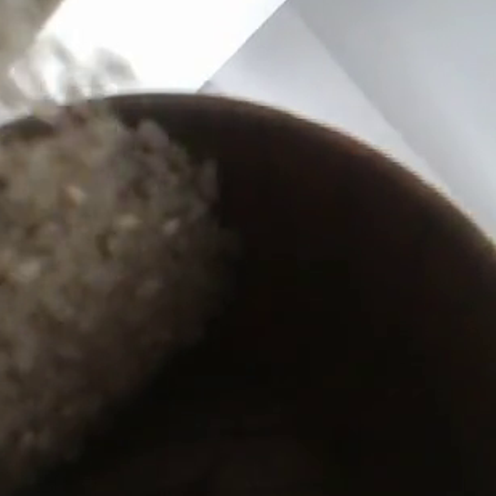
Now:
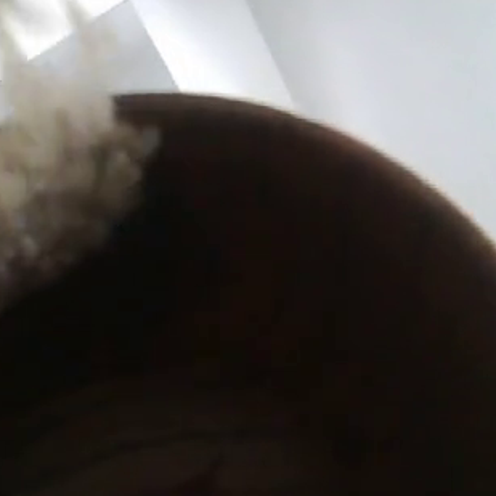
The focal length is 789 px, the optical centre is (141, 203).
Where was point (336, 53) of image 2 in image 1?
[441, 80]
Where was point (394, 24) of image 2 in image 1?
out of view
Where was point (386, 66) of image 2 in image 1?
out of view
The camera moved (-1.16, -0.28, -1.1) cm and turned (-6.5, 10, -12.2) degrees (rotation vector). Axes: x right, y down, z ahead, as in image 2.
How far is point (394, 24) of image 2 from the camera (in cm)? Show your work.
Same point in image 1: out of view, so can't triangulate
Depth ≈ 55.0 cm
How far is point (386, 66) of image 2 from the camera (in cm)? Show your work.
Same point in image 1: out of view, so can't triangulate
Depth ≈ 55.0 cm
